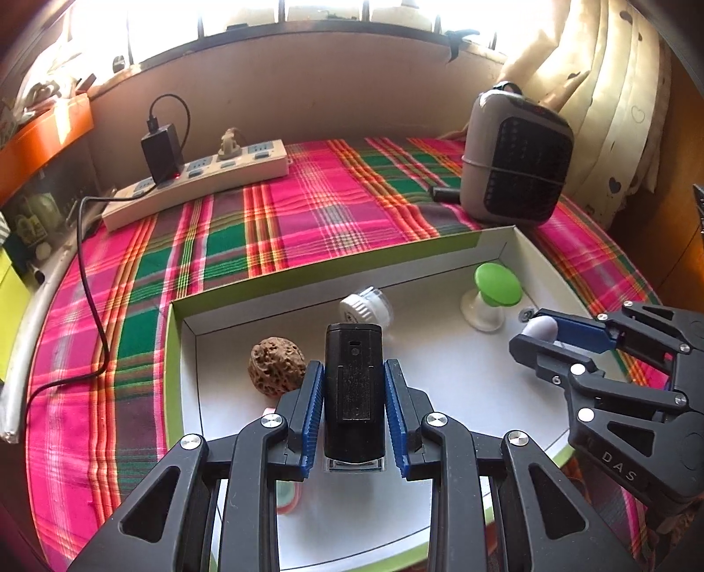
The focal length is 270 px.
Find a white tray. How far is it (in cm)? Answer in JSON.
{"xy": [440, 369], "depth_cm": 14.3}
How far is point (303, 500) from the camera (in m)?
0.10
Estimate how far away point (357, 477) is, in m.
0.11
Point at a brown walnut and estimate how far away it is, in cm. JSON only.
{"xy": [276, 367], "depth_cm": 11.5}
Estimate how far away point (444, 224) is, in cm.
23.4
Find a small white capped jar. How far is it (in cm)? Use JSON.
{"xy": [366, 305], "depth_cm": 13.6}
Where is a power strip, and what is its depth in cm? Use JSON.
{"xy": [198, 176], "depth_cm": 25.1}
